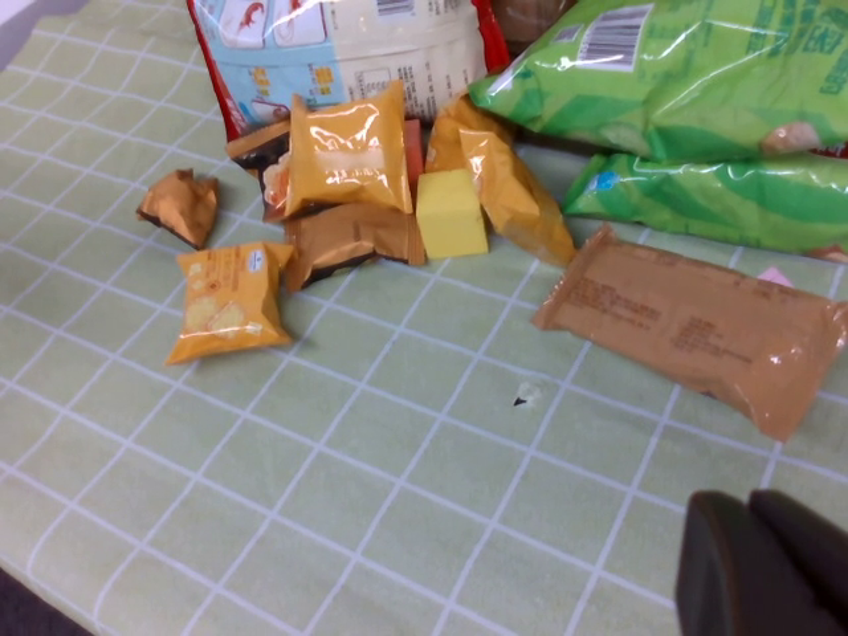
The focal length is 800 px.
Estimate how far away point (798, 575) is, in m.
0.091
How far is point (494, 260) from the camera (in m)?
0.447
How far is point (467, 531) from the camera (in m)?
0.353
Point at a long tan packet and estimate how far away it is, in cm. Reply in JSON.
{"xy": [697, 325], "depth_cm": 35.0}
